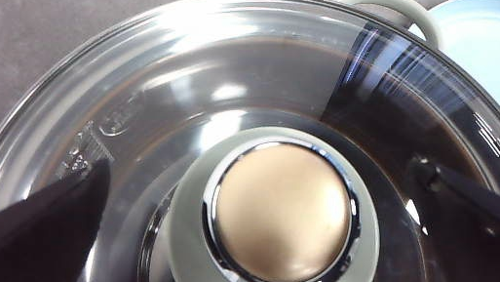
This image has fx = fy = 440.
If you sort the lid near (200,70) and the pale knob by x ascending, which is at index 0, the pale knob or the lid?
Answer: The lid.
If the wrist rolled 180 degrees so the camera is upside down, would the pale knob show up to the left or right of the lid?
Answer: Left.
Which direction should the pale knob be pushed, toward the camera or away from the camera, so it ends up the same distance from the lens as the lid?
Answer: Away from the camera.
